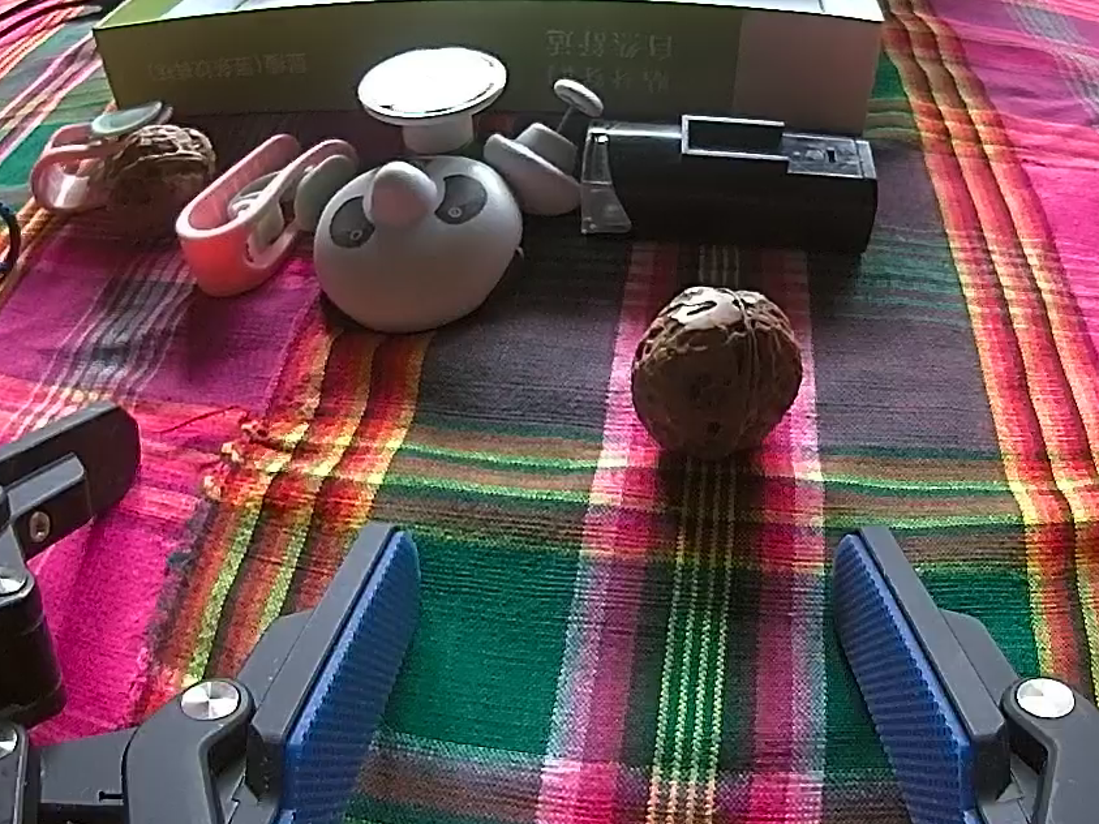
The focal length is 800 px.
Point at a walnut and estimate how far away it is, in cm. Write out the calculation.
Pixel: (715, 365)
Edges: (706, 457), (728, 288)
Apparent size = √((728 − 706)² + (457 − 288)²) = 170 px
Real size ≈ 2.8 cm
Distance = focal length × real size / apparent size = 800 × 2.8 / 170 = 13.2 cm
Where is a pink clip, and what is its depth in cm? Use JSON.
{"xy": [236, 231], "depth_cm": 16.1}
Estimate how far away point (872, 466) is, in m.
0.140
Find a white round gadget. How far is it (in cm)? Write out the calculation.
Pixel: (411, 248)
Edges: (407, 161), (429, 327)
Apparent size = √((429 − 407)² + (327 − 161)²) = 167 px
Real size ≈ 3.4 cm
Distance = focal length × real size / apparent size = 800 × 3.4 / 167 = 16.3 cm
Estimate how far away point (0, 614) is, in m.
0.069
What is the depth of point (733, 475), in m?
0.136
